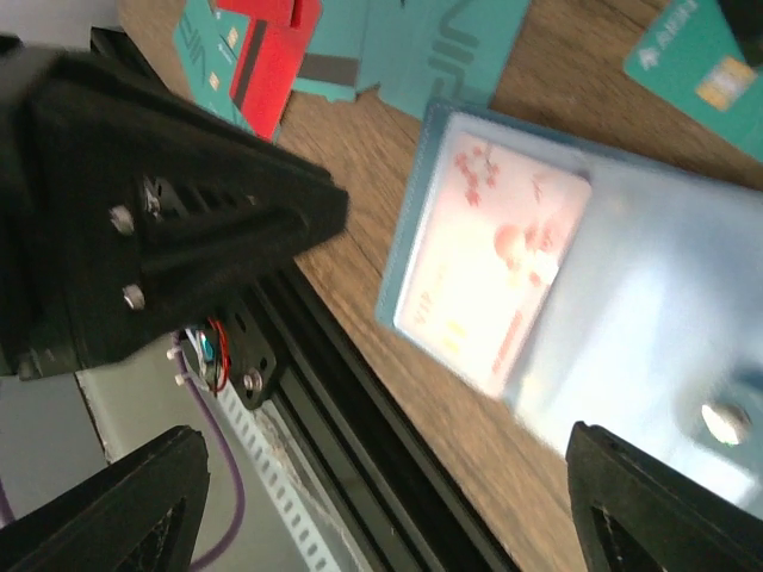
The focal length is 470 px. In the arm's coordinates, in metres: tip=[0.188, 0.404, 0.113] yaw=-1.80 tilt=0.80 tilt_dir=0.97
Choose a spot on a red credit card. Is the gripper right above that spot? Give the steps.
Red credit card: pixel (274, 48)
Spot straight below the gripper: (563, 356)
Error right in the picture ≈ -0.172 m
Error up in the picture ≈ 0.134 m
Picture right, in the arm's axes = (cos(yaw), sin(yaw)) = (cos(-1.80), sin(-1.80)) = (-0.227, -0.974)
Picture up, in the arm's axes = (-sin(yaw), cos(yaw)) = (0.974, -0.227)
Move = error right × picture right + error up × picture up = -0.172 × (-0.227, -0.974) + 0.134 × (0.974, -0.227) = (0.170, 0.137) m
Goal = tip + move = (0.188, 0.404) + (0.170, 0.137) = (0.358, 0.541) m
Distance to move = √(0.170² + 0.137²) = 0.218 m
Lined up (within 0.02 m)? 0.218 ≥ 0.02, so no
